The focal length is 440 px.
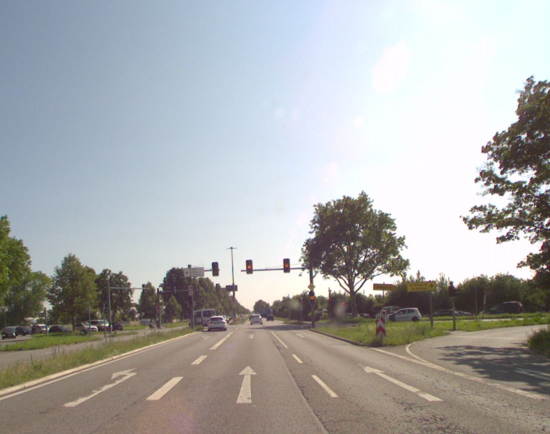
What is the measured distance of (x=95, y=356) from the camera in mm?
14430

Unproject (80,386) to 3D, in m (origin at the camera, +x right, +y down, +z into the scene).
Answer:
(-4.45, 3.76, 9.30)

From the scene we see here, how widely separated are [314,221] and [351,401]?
52.2 metres

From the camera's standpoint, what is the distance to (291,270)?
43844 mm

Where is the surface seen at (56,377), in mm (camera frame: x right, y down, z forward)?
(-5744, 4080, 10685)

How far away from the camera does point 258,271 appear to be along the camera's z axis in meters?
43.9

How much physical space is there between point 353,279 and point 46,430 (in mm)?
53357

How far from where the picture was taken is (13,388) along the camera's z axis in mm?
8918

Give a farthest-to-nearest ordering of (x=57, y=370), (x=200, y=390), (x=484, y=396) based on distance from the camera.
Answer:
(x=57, y=370) → (x=200, y=390) → (x=484, y=396)

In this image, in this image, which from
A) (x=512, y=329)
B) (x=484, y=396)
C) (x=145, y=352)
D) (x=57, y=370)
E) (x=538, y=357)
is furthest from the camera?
(x=512, y=329)

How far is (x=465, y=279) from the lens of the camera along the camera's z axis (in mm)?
61459

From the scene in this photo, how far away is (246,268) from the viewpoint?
4357 centimetres

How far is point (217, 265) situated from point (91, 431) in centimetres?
3810

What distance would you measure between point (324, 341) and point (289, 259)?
67.6 feet

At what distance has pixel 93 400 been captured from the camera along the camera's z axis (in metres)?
7.63

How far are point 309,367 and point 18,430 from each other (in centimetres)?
827

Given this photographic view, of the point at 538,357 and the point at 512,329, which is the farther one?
the point at 512,329

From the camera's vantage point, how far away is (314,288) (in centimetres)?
4369

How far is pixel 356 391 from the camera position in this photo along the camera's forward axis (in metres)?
8.18

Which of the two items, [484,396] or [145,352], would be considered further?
[145,352]

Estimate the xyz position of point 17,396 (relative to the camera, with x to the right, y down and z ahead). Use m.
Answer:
(-5.29, 3.56, 8.21)

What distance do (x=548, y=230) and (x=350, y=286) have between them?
3607cm

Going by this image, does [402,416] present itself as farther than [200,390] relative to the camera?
No
